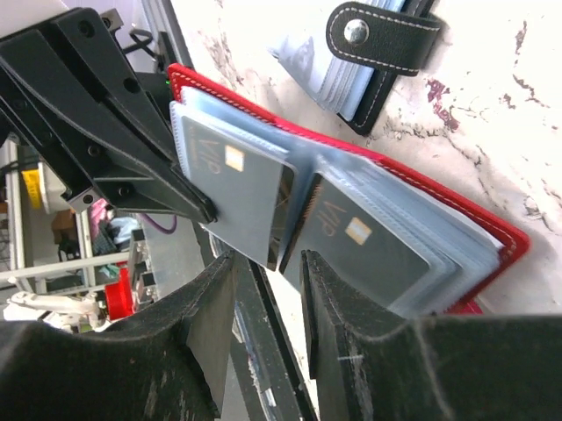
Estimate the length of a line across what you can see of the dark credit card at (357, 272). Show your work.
Actual size ≈ 5.2 cm
Edges: (298, 222), (392, 301)
Size in the image = sqrt((392 - 298)^2 + (301 - 222)^2) = 123 px
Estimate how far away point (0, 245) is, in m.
1.921
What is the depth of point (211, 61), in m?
0.356
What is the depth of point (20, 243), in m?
1.807
